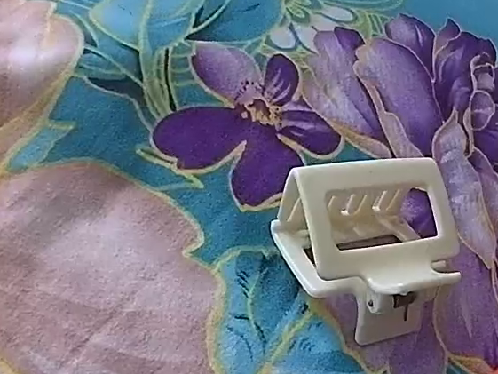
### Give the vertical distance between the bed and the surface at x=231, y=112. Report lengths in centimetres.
approximately 0.0 centimetres

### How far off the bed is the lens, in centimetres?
approximately 13.9 centimetres

